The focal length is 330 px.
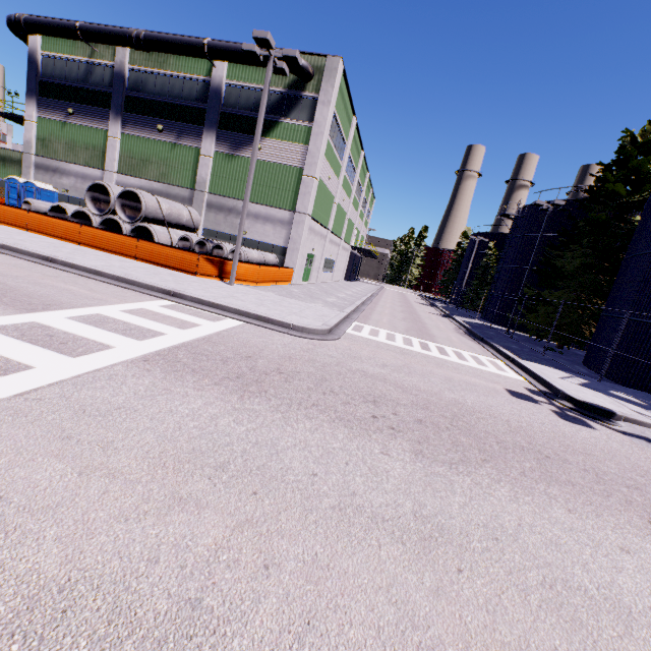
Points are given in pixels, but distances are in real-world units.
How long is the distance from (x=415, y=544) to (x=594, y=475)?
14.3ft

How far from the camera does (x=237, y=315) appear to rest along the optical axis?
10422mm

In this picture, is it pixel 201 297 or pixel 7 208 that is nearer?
pixel 201 297

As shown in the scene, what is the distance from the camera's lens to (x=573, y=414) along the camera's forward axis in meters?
8.68

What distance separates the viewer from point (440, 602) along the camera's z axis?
2.62m

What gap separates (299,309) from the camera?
1316 cm

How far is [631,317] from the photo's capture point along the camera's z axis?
585 inches

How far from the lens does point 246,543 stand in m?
2.72

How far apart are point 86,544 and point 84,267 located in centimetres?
1185

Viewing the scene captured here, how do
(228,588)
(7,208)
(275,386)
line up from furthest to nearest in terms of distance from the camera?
1. (7,208)
2. (275,386)
3. (228,588)

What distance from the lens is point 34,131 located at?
1043 inches

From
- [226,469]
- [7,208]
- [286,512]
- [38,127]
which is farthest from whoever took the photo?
[38,127]

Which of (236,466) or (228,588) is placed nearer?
(228,588)

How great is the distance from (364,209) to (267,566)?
54267 millimetres

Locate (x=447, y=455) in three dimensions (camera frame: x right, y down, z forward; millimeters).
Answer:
(1854, 1978, 4965)

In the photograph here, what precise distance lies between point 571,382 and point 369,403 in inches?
372

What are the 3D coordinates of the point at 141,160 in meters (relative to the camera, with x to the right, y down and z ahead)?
(-14.18, -12.77, 25.14)

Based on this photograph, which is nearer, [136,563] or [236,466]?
[136,563]

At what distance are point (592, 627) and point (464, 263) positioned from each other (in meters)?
58.1

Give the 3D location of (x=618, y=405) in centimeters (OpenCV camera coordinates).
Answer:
(884, 241, 980)

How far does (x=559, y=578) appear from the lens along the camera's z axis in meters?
3.14

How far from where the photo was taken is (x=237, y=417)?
15.1 ft

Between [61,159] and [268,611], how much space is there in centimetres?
3575
